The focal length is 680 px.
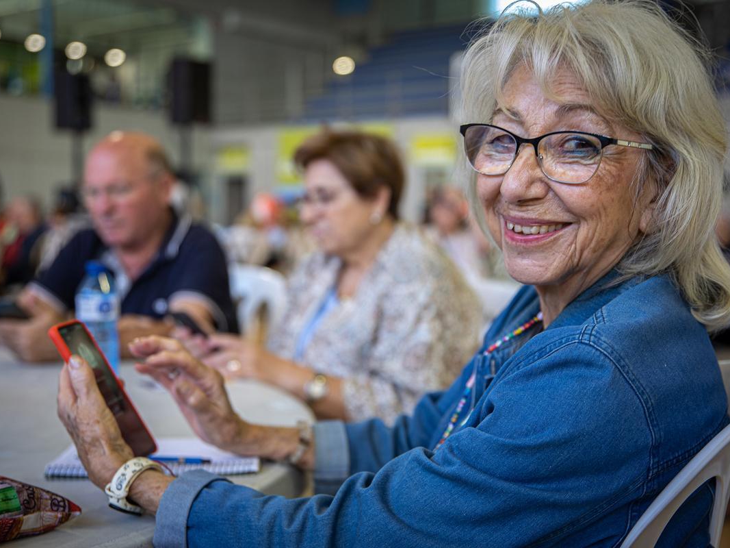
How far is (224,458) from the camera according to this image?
1.17 m

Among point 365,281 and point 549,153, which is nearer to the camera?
point 549,153

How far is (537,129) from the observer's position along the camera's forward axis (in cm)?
98

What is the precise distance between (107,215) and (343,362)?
1.03 m

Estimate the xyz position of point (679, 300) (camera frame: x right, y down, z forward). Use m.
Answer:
(0.44, 0.04, 0.95)

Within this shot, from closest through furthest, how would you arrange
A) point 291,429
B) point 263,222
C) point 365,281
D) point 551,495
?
1. point 551,495
2. point 291,429
3. point 365,281
4. point 263,222

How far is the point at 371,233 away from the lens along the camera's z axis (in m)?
2.27

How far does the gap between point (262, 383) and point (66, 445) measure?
655mm

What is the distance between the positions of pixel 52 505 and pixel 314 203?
1.52 meters

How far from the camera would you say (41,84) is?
14.3 meters

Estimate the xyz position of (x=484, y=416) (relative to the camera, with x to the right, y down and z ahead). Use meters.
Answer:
(0.16, 0.19, 0.89)

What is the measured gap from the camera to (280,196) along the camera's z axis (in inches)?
513

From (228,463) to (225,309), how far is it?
129 cm

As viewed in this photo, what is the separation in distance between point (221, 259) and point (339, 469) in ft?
4.41

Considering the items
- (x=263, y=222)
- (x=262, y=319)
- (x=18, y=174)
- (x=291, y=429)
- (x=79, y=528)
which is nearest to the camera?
(x=79, y=528)

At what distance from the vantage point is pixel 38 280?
2.62m

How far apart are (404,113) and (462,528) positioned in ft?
42.2

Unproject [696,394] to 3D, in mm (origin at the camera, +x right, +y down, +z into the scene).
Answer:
(417, 152, 862)

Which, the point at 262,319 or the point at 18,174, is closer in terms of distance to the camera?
the point at 262,319

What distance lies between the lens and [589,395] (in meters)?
0.77

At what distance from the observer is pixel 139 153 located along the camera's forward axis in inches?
97.2

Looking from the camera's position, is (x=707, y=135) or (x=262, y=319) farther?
(x=262, y=319)

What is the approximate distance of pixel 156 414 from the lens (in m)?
1.48
